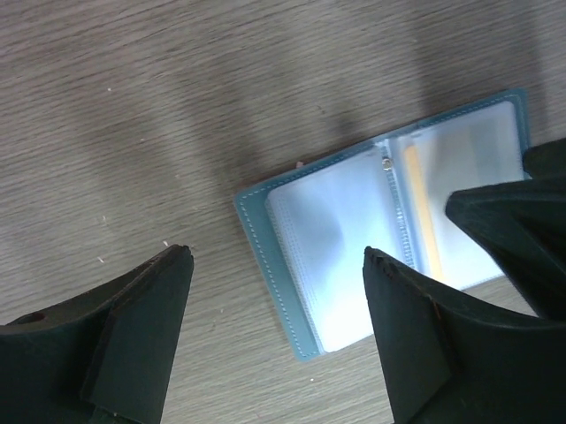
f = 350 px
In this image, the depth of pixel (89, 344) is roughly 7 centimetres.
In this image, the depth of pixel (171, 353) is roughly 12 centimetres.
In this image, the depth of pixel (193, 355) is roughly 20 centimetres.
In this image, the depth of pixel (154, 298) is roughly 10 centimetres.
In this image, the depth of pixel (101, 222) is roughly 17 centimetres.
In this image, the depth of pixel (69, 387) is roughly 6 centimetres.
